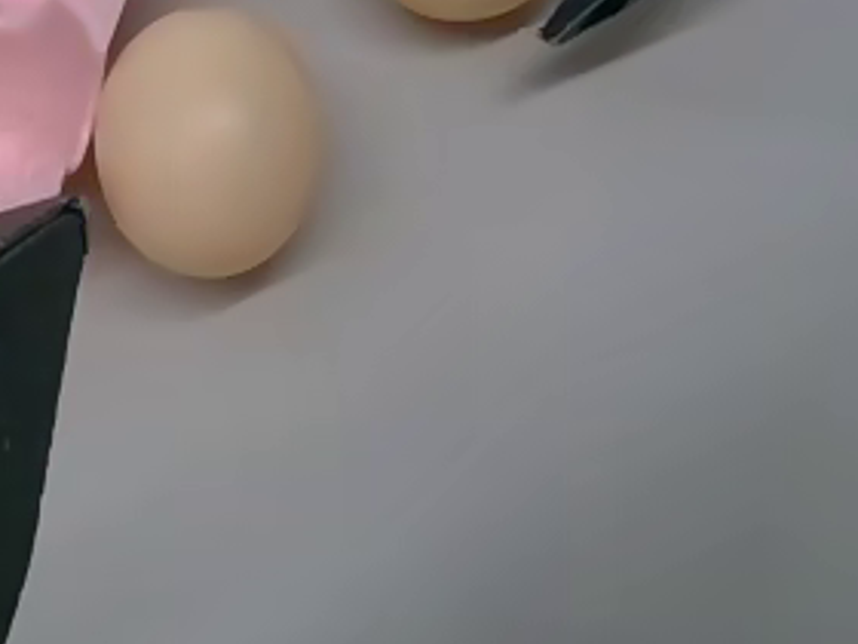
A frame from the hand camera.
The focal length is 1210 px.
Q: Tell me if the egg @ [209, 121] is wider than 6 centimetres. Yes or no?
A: no
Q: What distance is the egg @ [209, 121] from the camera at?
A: 18.9 centimetres
